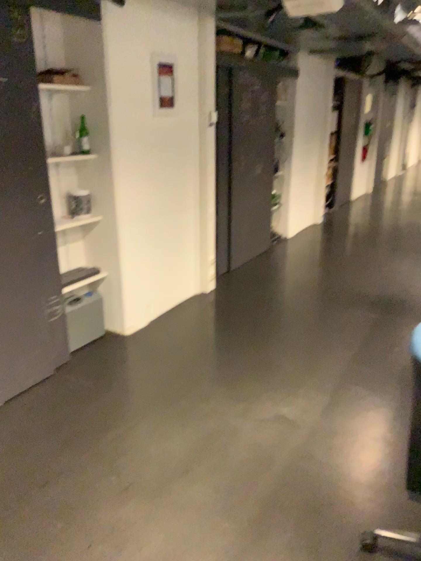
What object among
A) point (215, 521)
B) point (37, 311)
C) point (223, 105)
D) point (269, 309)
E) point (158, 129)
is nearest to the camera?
point (215, 521)

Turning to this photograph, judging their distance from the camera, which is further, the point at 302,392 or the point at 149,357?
the point at 149,357

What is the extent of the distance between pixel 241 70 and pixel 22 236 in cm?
292

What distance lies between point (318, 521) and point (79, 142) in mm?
2508

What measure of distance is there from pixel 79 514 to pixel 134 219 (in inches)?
76.0

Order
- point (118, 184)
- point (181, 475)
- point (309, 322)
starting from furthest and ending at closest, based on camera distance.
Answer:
point (309, 322)
point (118, 184)
point (181, 475)

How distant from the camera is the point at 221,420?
2.44 metres

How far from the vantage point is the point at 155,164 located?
341cm

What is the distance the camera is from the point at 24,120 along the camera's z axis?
2.40 metres

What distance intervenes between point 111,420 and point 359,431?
1.27m

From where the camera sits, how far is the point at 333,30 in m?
3.24

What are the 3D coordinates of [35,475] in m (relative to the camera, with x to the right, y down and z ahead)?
(-0.77, 0.89, 2.08)

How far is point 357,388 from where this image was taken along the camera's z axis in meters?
2.74

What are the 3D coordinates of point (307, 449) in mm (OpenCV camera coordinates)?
(467, 840, 2248)

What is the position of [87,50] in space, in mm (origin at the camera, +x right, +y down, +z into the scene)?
(-750, -1379, 2881)

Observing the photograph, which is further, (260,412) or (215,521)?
(260,412)

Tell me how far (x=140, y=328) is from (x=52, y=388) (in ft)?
2.89

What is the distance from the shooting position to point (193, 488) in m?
1.99

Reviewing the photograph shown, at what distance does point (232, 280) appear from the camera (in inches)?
179

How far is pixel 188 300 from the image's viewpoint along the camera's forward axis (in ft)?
13.5

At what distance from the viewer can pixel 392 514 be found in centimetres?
189

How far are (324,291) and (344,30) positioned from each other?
212 centimetres

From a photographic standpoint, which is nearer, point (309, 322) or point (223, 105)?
point (309, 322)
